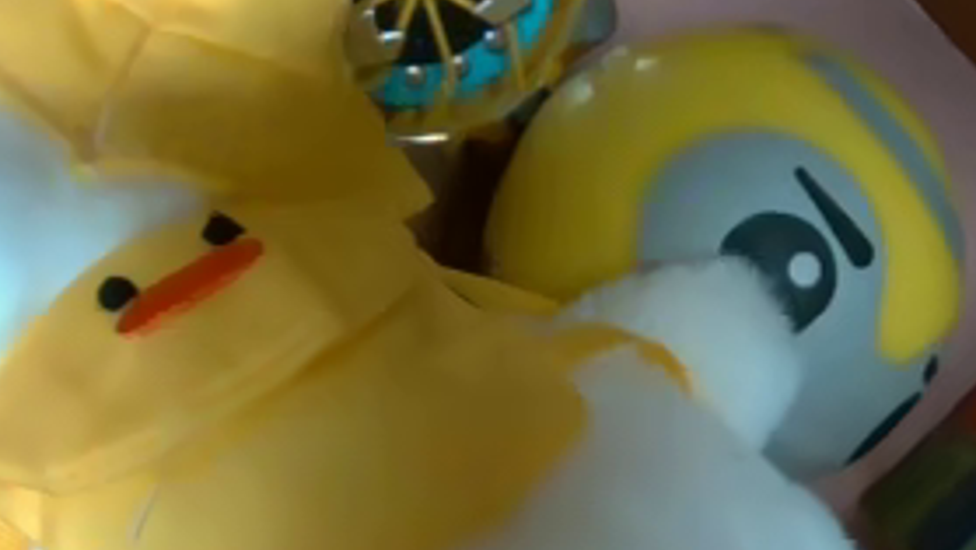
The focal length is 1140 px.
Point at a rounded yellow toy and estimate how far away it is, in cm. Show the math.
Pixel: (725, 141)
Endpoints: (558, 91), (938, 341)
Size in the image = √((938 - 558)² + (341 - 91)²) = 455 px
Physical size ≈ 5.3 cm
Distance from the camera = focal length × physical size / size in the image = 1140 × 5.3 / 455 = 13.3 cm
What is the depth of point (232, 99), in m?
0.10
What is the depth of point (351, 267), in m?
0.10
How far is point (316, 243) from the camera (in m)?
0.10
